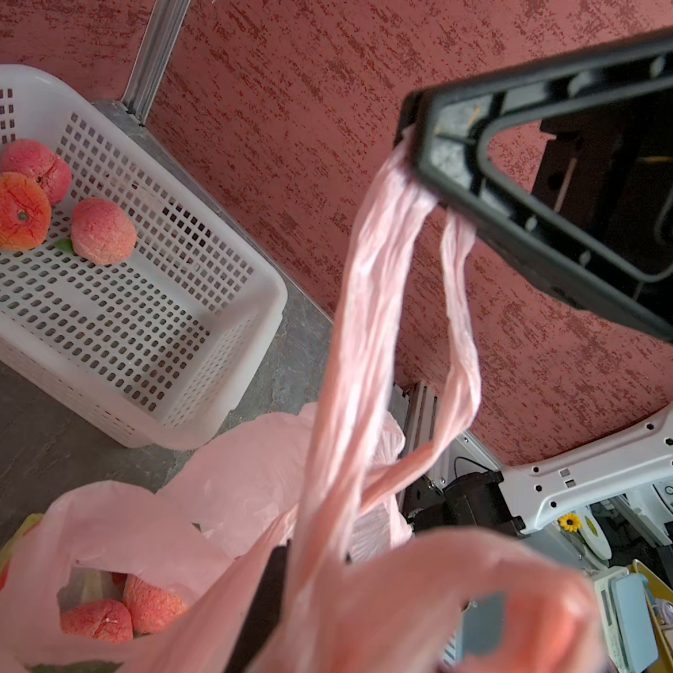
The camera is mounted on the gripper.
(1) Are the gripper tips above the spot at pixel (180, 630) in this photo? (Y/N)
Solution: Y
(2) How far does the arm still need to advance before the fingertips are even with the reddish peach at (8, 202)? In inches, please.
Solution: Approximately 11.9 inches
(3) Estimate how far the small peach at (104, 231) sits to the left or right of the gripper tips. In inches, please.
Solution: Left: 8.4 inches
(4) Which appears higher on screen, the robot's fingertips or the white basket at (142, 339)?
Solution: The white basket at (142, 339)
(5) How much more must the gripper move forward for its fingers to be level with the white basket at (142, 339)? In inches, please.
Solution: Approximately 12.7 inches
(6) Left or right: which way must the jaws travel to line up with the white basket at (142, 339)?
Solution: Left
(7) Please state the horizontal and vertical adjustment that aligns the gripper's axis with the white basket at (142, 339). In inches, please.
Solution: Left: 7.2 inches / down: 4.0 inches
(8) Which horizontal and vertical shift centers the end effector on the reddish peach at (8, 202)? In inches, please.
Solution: Left: 10.6 inches / up: 1.4 inches
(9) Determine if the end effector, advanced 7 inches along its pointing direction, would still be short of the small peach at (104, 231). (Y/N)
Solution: Y
